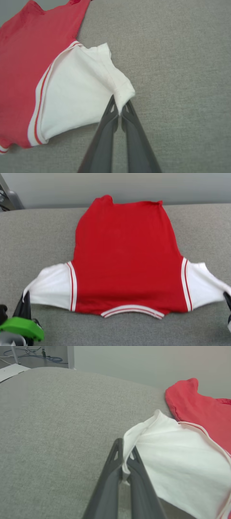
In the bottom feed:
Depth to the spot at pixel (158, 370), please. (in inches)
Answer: I'd say 22.0 inches.
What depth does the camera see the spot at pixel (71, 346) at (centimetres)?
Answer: Roughly 56.9 centimetres.
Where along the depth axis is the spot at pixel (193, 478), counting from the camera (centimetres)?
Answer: The spot at pixel (193, 478) sits about 12.3 centimetres away.
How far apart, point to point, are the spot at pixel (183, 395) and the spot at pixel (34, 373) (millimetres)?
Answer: My estimate is 367 millimetres.
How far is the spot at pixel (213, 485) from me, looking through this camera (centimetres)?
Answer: 12.3 centimetres.
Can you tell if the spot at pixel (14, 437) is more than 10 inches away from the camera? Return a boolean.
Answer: False
